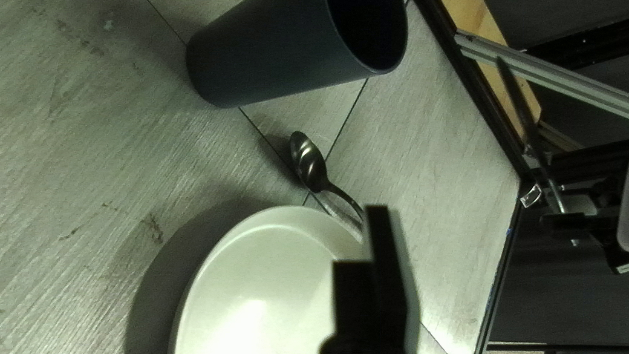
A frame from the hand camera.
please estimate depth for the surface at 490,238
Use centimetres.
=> Around 81.4 centimetres.
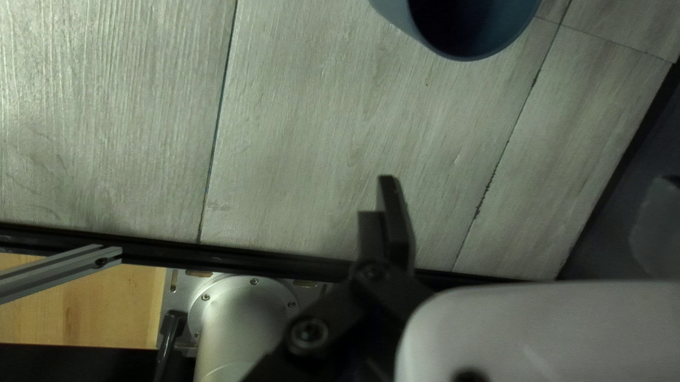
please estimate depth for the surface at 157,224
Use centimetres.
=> Around 43.0 centimetres.
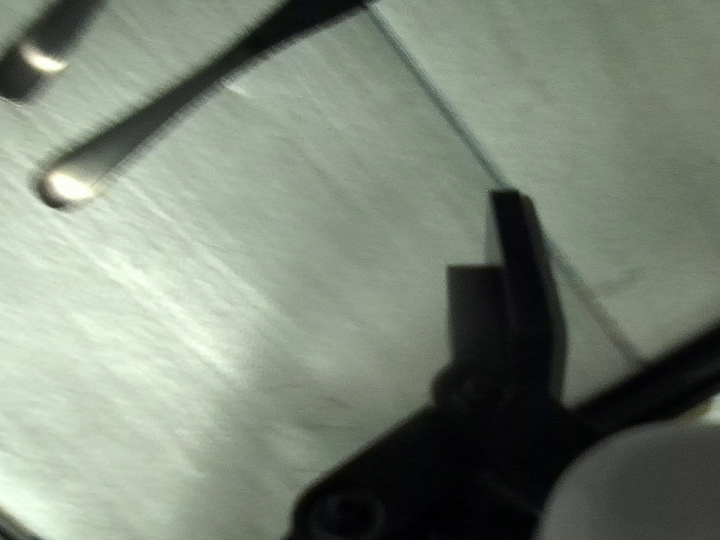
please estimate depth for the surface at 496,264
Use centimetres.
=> Around 13.6 centimetres.
